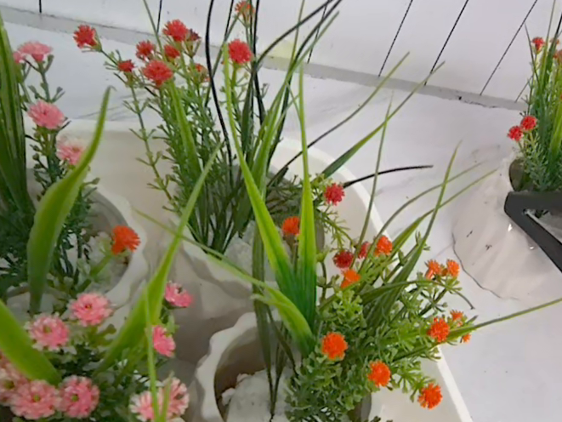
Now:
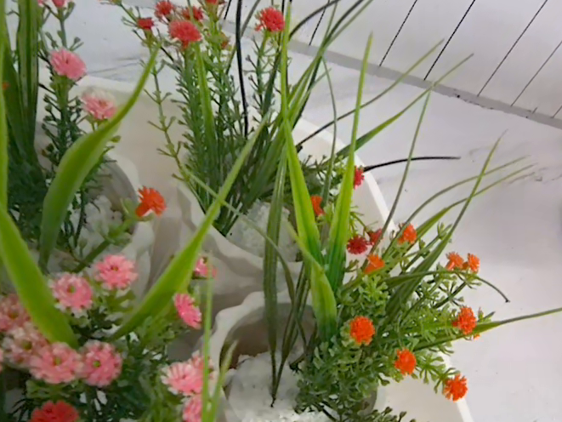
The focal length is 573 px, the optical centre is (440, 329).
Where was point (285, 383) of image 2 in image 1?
[281, 398]
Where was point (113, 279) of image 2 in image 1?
[87, 316]
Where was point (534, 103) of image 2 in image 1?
hidden
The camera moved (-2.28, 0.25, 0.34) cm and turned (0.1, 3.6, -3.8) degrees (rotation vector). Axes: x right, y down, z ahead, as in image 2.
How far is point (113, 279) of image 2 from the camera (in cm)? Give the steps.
Same point in image 1: (87, 316)
Lens distortion: small
Corrected for the turn = (87, 316) rotated by (-0.1, -3.6, 3.8) degrees = (37, 291)
Parallax in x = 37 - 113 = -76 px
Pixels from centre = 37 - 440 = -403 px
Depth = (focal length * move right - pixels from centre * move ahead) / parallax = (573 * (-2.28) - (-403) * 0.34) / (-76) = (-1306.44 - (-137.02)) / (-76) = -1169.42 / (-76) = 15.4 cm
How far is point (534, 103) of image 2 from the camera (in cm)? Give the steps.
Same point in image 1: hidden, so can't triangulate
Depth by eye: about 71.3 cm
